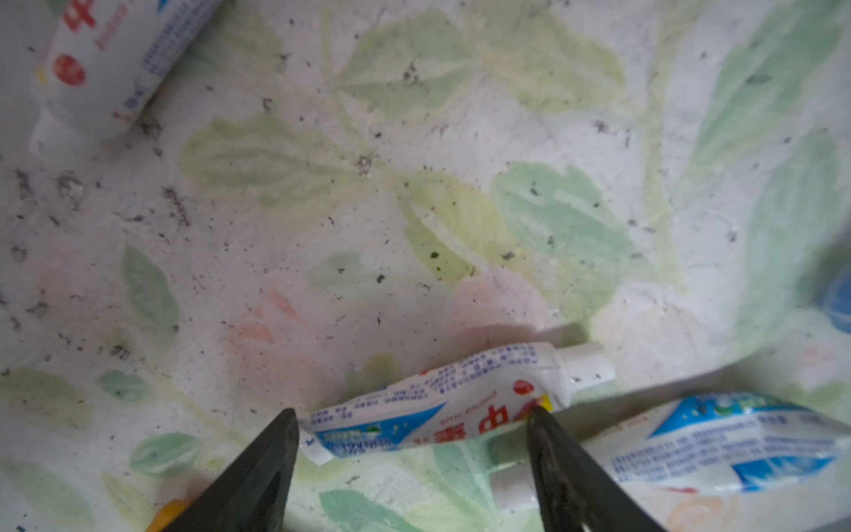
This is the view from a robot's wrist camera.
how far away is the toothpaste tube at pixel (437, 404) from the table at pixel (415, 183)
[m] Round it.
0.06m
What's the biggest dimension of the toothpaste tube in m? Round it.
0.10m
